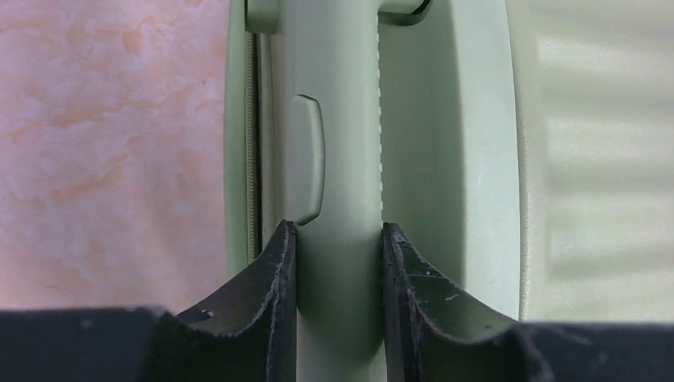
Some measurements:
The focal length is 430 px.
The real-world distance between the spot at pixel (468, 308) and the spot at pixel (39, 274) is approximately 32.6 cm.
Weighing the spot at pixel (429, 12) against the spot at pixel (468, 308) for camera distance, the nearer is the spot at pixel (468, 308).
The spot at pixel (187, 219) appears at a camera distance of 33.9 cm.
